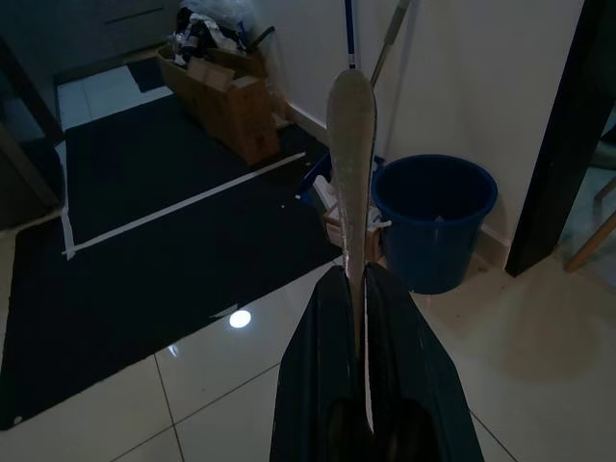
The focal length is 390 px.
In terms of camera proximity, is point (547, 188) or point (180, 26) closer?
point (547, 188)

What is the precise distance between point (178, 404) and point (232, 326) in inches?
8.39

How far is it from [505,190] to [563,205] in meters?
0.140

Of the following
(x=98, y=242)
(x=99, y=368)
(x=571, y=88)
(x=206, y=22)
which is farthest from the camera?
(x=206, y=22)

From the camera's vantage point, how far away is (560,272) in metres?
0.994

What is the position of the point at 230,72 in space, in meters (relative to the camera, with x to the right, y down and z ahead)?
(-0.279, -0.528, 1.360)

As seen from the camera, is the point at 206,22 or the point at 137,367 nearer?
the point at 137,367

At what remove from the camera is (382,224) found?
0.898 metres

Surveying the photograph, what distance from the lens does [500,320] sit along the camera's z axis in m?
0.920

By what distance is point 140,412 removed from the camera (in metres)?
0.877

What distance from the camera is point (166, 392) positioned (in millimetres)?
903

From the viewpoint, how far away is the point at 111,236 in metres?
1.353

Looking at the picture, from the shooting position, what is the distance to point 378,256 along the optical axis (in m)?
1.095

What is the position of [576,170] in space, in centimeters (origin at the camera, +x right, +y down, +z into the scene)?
(56.7, -12.1, 86.0)

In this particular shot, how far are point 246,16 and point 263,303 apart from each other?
122.7 cm

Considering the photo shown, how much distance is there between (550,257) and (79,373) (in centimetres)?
122.0

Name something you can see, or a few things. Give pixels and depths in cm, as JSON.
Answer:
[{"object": "spoon", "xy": [351, 144], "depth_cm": 11.5}]

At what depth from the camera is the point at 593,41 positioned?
2.081ft
